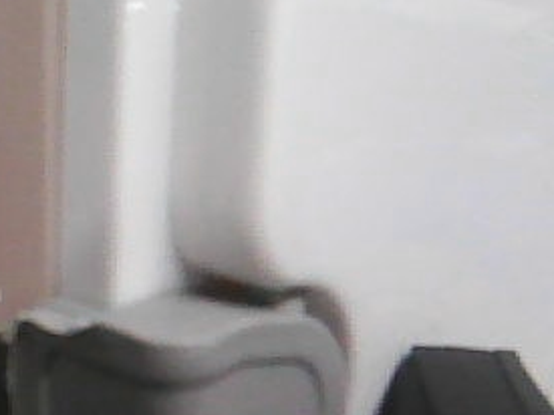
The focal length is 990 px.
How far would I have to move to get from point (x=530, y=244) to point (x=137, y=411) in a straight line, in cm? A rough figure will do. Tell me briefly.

The direct distance between point (x=530, y=244) and point (x=137, y=411) works out to 8 centimetres.

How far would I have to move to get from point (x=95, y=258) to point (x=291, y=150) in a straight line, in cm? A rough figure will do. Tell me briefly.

The direct distance between point (x=95, y=258) and point (x=291, y=150) works out to 2 centimetres.

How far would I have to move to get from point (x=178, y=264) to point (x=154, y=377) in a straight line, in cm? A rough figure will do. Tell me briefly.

The direct distance between point (x=178, y=264) and point (x=154, y=377) works out to 2 centimetres.

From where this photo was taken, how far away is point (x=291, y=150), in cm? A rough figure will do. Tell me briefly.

Point (x=291, y=150) appears at a camera distance of 10 centimetres.

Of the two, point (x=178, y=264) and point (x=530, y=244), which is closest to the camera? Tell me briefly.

Of the two, point (x=178, y=264) and point (x=530, y=244), the one nearest the camera is point (x=178, y=264).

